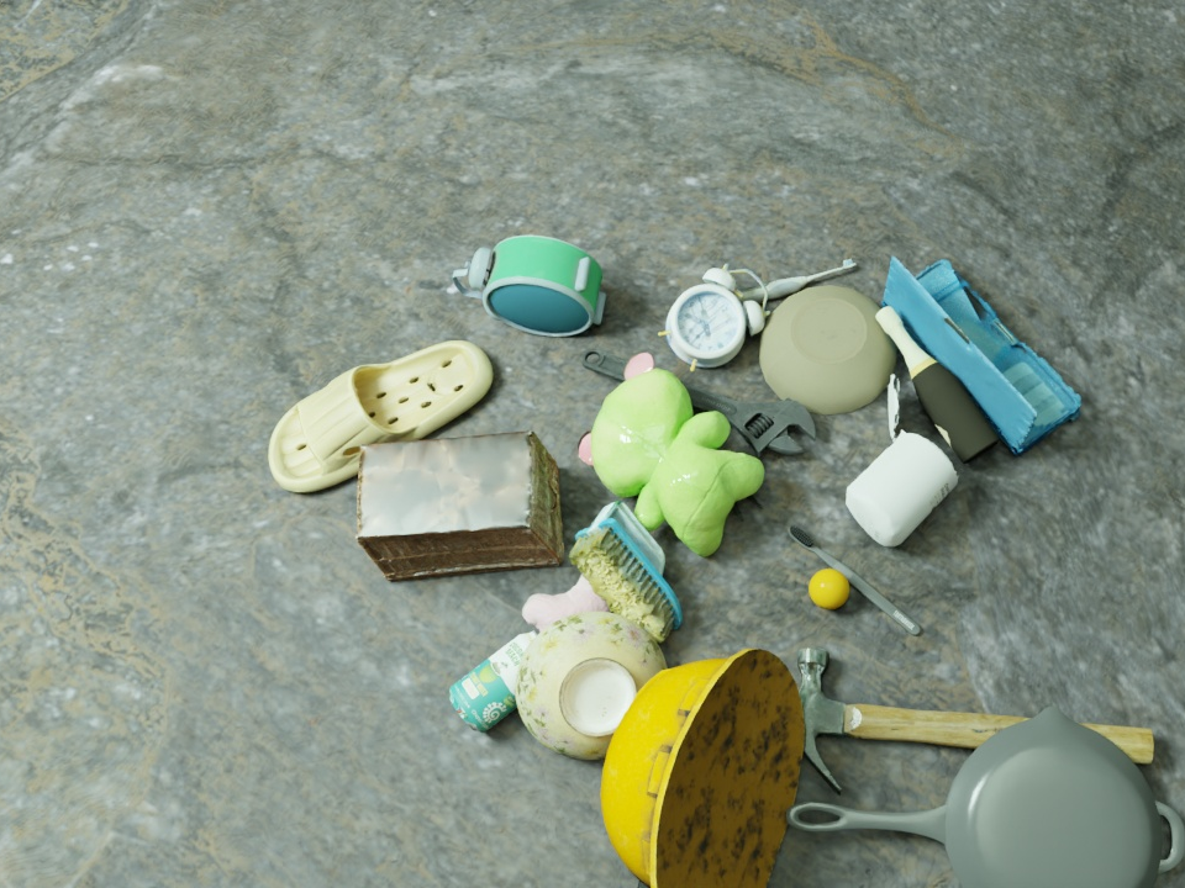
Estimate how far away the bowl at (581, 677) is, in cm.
105.5
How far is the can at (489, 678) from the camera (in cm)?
109.7
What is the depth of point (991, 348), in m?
1.13
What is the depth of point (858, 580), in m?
1.13
